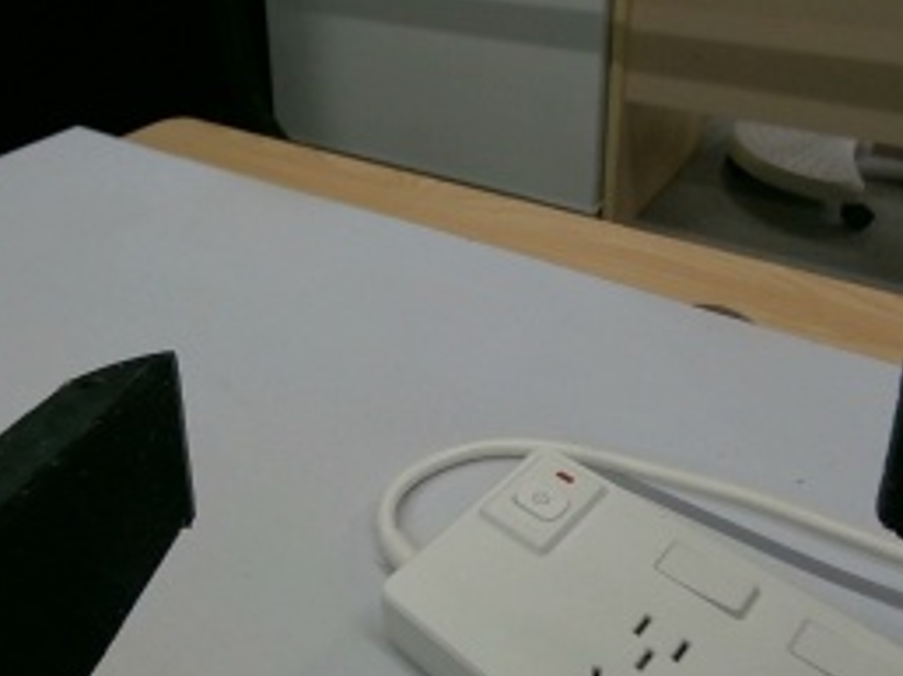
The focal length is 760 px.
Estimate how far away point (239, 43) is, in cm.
149.4
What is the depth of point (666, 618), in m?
0.225
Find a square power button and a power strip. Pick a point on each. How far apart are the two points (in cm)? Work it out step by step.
Square power button: pixel (547, 495), depth ≈ 26.5 cm
Power strip: pixel (600, 628), depth ≈ 22.4 cm
Offset in the image plane ≈ 3.3 cm
Depth offset = 26.5 - 22.4 = 4.1 cm
Distance = √(offset in the image plane² + depth offset²) = √(3.3² + 4.1²) = 5.3 cm
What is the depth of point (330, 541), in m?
0.286
